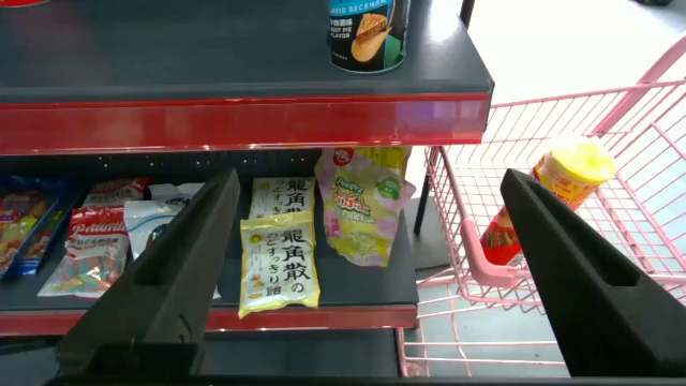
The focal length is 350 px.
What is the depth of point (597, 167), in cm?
37.5
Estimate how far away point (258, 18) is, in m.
0.356
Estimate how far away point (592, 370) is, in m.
0.077
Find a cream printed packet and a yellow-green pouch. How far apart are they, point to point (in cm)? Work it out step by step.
Cream printed packet: pixel (277, 257), depth ~ 60.7 cm
Yellow-green pouch: pixel (359, 204), depth ~ 54.0 cm
Offset in the image plane ~ 16.8 cm
Depth offset = 60.7 - 54.0 = 6.7 cm
Straight-line distance = sqrt(offset in the image plane**2 + depth offset**2) = sqrt(16.8**2 + 6.7**2) = 18.1 cm
